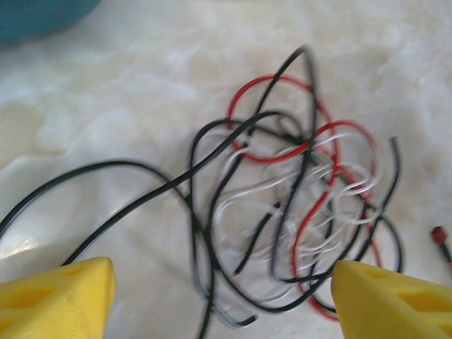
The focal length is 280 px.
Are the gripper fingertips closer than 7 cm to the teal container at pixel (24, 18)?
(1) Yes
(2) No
(2) No

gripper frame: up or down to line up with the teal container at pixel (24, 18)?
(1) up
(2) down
(1) up

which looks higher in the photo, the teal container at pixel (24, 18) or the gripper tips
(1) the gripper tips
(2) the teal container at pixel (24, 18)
(2) the teal container at pixel (24, 18)

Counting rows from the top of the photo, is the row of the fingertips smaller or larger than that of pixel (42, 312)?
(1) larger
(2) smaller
(2) smaller

